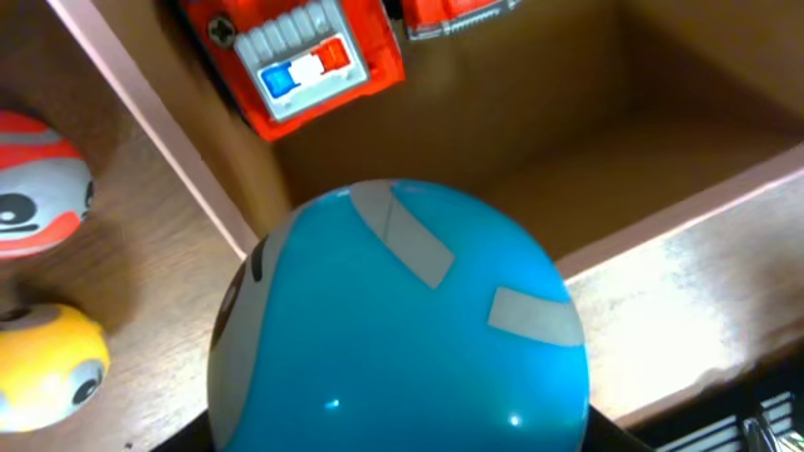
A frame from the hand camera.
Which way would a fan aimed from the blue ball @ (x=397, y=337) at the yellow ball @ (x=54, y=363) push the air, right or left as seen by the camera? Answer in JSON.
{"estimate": "left"}
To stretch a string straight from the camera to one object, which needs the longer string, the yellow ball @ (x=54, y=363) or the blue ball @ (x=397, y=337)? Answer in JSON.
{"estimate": "the yellow ball"}
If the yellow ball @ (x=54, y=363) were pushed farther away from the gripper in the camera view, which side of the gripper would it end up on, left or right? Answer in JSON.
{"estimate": "left"}
